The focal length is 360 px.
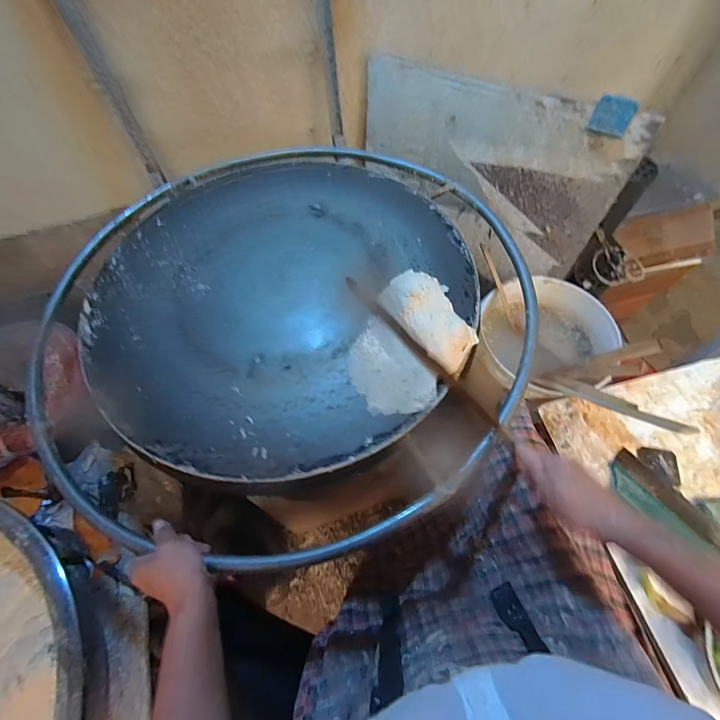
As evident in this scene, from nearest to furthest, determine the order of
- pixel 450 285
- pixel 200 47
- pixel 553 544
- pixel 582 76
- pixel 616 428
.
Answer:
pixel 553 544
pixel 450 285
pixel 616 428
pixel 200 47
pixel 582 76

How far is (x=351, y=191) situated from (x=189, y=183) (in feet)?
1.207

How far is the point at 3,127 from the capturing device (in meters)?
0.730

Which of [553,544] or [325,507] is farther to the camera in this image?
[325,507]

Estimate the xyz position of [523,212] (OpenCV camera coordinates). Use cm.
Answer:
(38.9, -35.1, 84.6)

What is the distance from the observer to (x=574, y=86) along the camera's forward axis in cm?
100.9

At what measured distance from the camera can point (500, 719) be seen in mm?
217

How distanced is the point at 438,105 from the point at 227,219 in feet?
1.744

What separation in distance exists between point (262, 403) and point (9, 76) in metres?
0.878

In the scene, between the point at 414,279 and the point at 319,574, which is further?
the point at 319,574

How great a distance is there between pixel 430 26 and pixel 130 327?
0.921m

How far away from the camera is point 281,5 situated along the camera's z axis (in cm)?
70.6

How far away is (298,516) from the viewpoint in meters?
1.178

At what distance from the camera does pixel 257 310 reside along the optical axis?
57.3cm

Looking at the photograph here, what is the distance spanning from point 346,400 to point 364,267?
0.773 feet

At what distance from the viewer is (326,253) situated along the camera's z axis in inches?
24.40

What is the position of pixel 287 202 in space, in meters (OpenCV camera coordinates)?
(-0.143, -0.310, 0.700)

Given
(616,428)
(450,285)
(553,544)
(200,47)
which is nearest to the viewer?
(553,544)

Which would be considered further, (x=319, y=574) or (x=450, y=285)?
(x=319, y=574)

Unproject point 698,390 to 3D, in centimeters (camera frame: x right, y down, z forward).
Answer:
(64.0, 5.7, 67.4)

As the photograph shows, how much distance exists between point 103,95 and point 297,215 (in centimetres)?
45.1

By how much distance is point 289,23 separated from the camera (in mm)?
730

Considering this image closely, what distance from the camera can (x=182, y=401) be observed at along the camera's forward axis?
1.650ft
